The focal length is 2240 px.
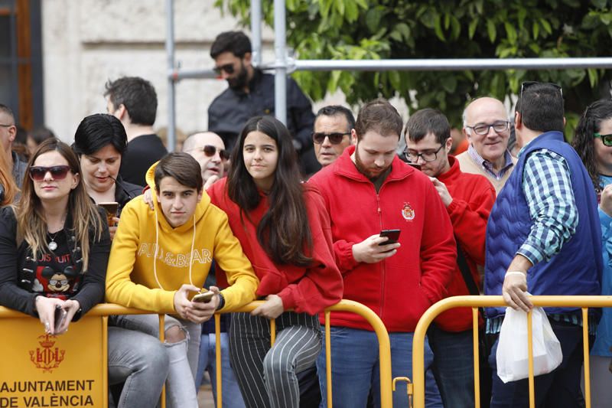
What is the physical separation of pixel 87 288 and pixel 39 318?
0.88 ft

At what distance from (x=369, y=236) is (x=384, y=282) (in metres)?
0.23

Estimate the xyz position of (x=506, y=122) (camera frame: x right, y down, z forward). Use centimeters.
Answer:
(106, -43, 1187)

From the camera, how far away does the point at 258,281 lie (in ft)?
33.2

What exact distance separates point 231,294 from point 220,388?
2.18 ft

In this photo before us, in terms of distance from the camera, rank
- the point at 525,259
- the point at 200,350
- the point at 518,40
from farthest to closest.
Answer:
1. the point at 518,40
2. the point at 200,350
3. the point at 525,259

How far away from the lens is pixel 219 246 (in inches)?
398

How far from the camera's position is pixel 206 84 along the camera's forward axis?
894 inches

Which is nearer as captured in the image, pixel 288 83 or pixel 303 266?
pixel 303 266

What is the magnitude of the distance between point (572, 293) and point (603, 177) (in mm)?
1089

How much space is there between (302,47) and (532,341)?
5032 millimetres

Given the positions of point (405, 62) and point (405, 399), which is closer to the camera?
point (405, 399)

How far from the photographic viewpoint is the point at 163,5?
22.2 m

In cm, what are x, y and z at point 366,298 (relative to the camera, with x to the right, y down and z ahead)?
(29, 45, 1066)

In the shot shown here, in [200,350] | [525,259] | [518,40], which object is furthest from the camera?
[518,40]

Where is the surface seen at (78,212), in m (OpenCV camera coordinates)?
(-1.01, 0.04, 9.94)

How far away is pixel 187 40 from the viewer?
22281mm

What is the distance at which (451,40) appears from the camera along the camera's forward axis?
14.7 meters

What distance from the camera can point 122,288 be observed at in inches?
384

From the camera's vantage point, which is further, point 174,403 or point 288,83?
point 288,83

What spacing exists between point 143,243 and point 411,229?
149 centimetres

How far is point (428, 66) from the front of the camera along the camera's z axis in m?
12.6

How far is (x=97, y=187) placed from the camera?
11.0m
